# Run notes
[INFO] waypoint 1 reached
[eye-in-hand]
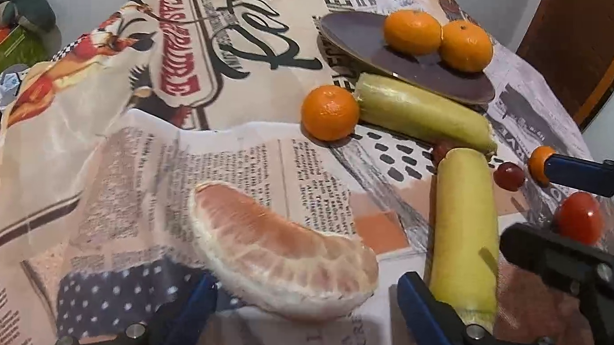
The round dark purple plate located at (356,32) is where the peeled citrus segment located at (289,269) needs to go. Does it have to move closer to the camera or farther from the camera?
farther
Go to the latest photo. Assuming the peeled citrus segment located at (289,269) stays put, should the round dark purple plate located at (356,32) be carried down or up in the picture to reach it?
down
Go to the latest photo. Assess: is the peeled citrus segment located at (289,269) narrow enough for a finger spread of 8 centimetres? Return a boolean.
true
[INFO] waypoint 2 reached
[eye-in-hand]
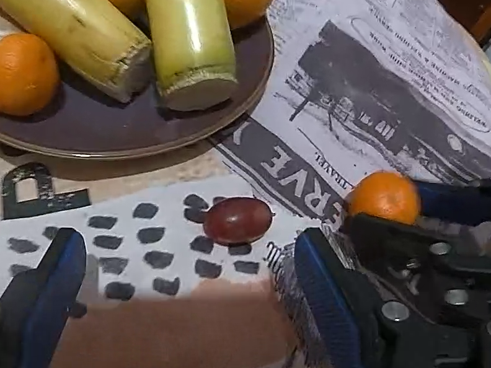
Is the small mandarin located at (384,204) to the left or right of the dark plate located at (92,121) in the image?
right
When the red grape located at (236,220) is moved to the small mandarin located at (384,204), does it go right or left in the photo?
right
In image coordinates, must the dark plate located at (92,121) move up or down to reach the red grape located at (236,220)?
down
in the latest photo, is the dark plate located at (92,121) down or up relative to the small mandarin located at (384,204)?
up
